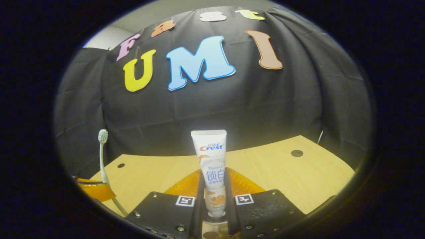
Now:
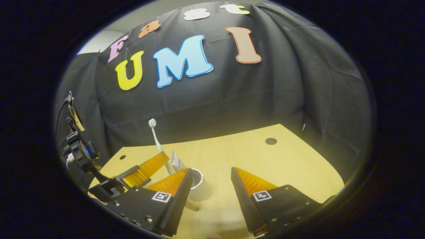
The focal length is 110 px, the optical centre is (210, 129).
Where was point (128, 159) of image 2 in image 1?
[127, 168]
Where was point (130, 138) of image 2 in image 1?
[133, 146]
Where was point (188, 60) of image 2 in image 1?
[206, 61]
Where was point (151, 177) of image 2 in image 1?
hidden
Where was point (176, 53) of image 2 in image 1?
[193, 54]
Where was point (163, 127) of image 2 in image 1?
[172, 136]
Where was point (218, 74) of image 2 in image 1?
[240, 78]
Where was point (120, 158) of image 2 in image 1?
[118, 166]
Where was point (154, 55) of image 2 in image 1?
[168, 55]
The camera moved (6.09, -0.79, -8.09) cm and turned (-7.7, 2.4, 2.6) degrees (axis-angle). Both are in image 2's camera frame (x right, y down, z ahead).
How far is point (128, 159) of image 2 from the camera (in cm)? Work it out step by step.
In image 1: (127, 168)
Lens distortion: too large to triangulate
Depth by eye ≈ 43.8 cm
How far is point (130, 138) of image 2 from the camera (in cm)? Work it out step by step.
In image 1: (133, 146)
Lens distortion: too large to triangulate
Depth by eye ≈ 70.9 cm
